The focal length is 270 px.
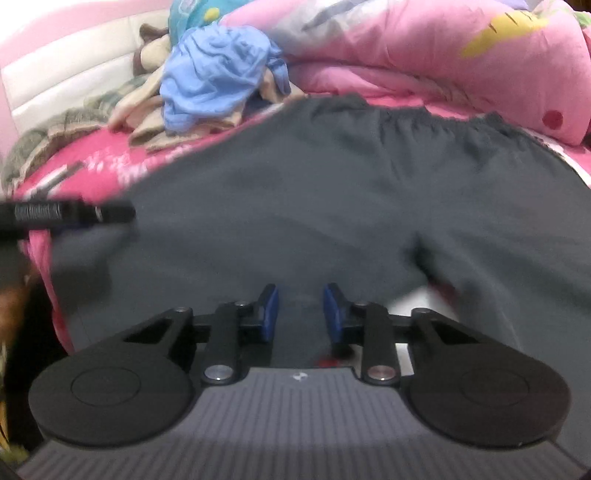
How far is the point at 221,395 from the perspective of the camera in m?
0.049

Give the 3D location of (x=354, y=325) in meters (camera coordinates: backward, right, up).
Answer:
(-0.092, 0.018, -0.031)

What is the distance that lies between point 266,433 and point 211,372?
0.023m

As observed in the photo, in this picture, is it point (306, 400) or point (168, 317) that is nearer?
point (306, 400)

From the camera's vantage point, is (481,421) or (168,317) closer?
(481,421)

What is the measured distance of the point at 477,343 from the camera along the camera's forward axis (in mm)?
62

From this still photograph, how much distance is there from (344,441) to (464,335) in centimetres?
5.2

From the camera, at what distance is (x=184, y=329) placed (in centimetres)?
7.5

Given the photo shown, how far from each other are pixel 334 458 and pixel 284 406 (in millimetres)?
15

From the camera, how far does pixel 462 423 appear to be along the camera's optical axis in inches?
1.52

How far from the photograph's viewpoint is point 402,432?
3.9cm

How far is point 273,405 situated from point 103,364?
0.043 m

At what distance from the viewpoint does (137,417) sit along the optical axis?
0.125 feet

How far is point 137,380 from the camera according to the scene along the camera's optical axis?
0.153ft

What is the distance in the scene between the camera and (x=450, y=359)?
5.6 centimetres

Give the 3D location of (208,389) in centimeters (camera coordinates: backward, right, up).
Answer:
(-5.1, -2.1, -3.3)
